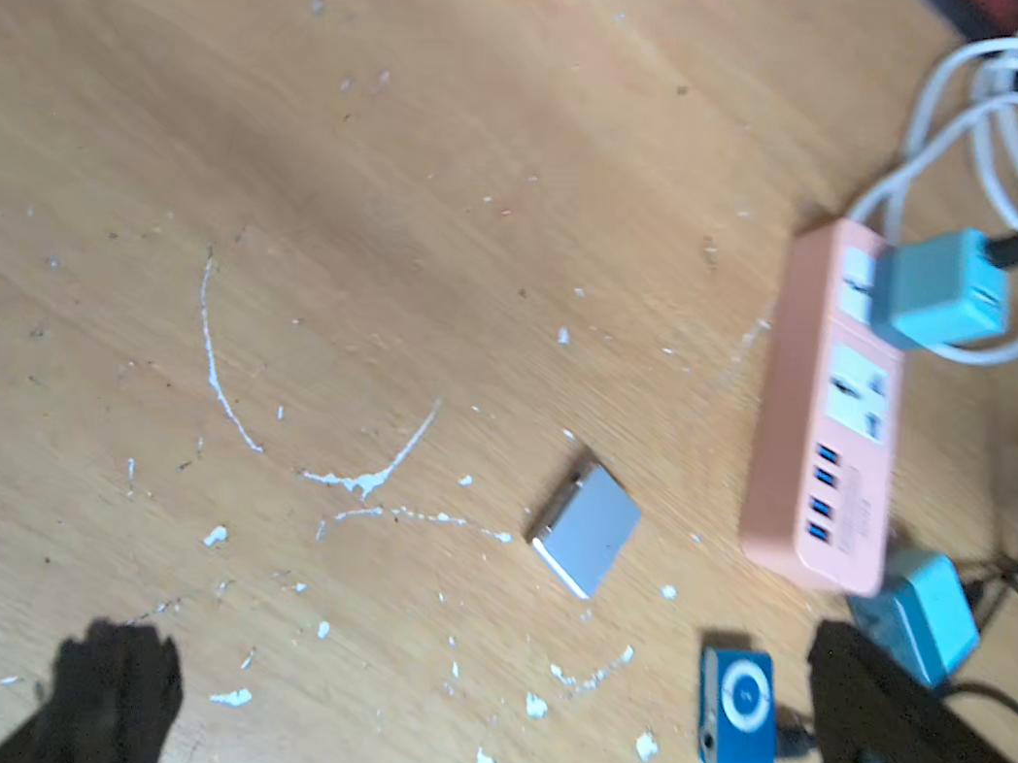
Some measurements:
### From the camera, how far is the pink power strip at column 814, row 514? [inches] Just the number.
10.6

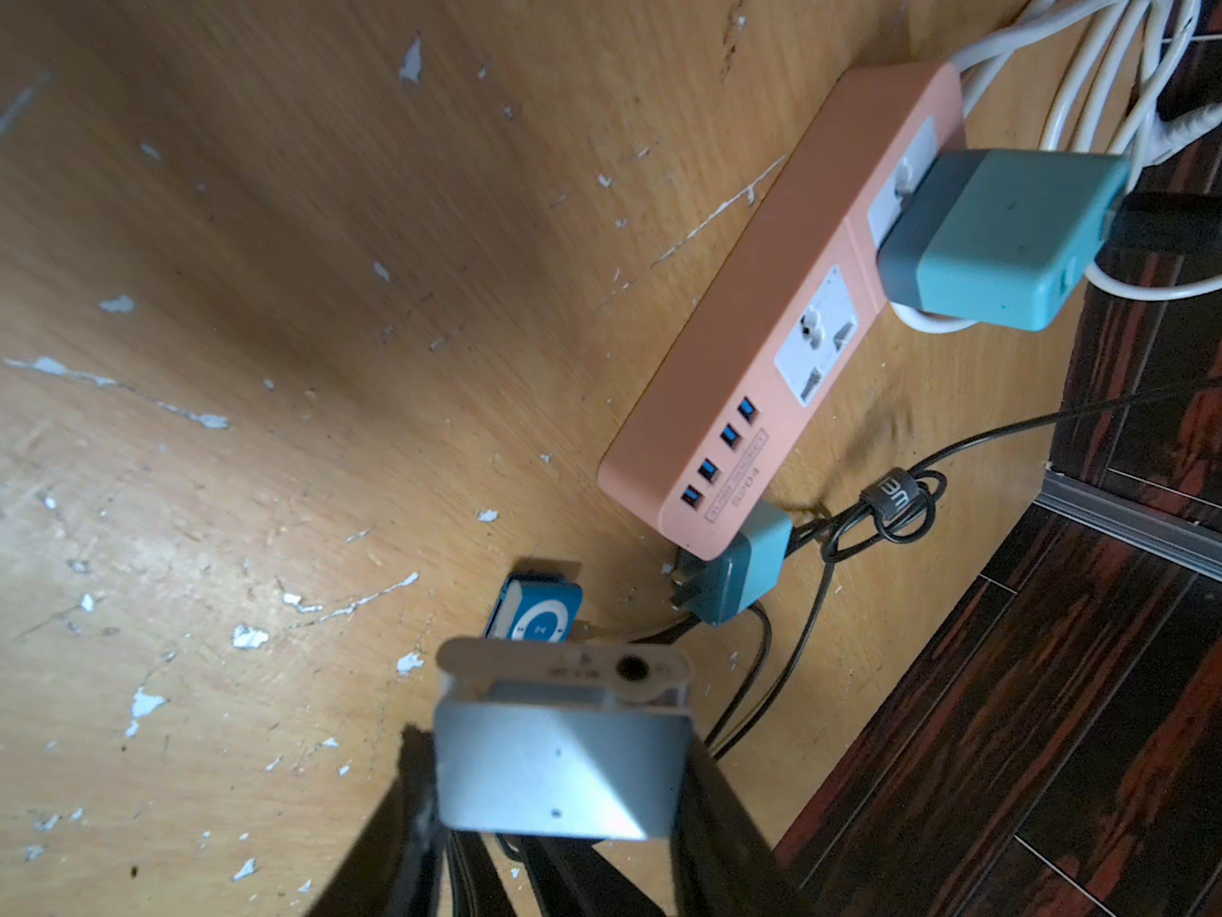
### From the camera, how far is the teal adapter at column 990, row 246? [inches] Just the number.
5.8

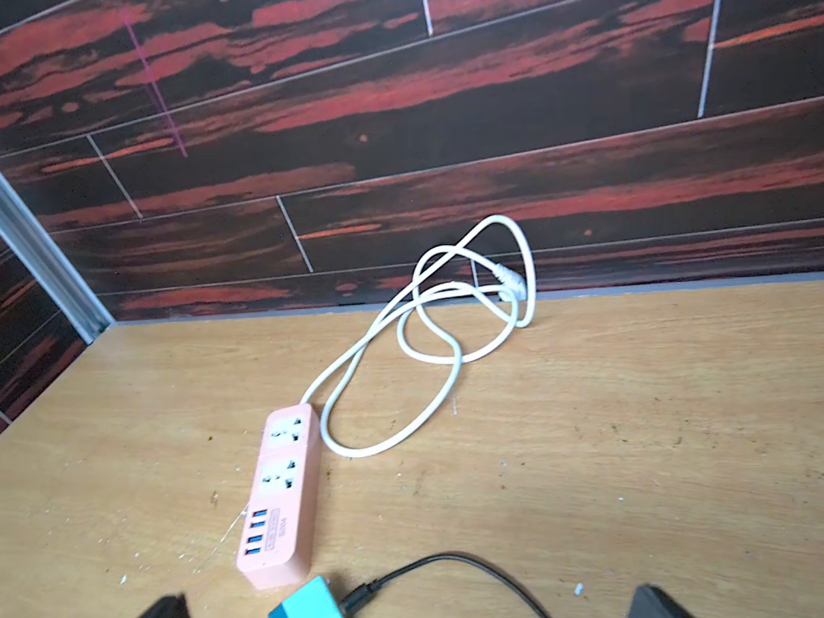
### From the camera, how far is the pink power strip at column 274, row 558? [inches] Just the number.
13.9

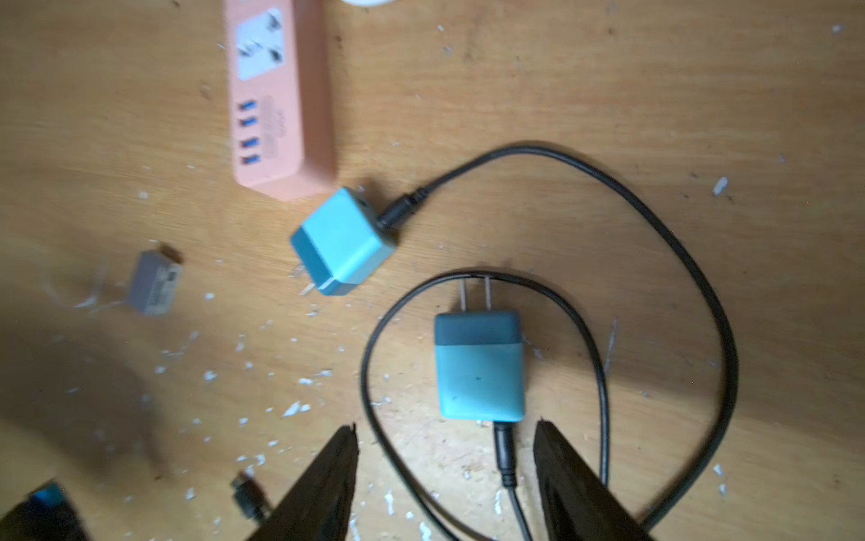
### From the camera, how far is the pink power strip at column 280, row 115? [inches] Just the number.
6.7

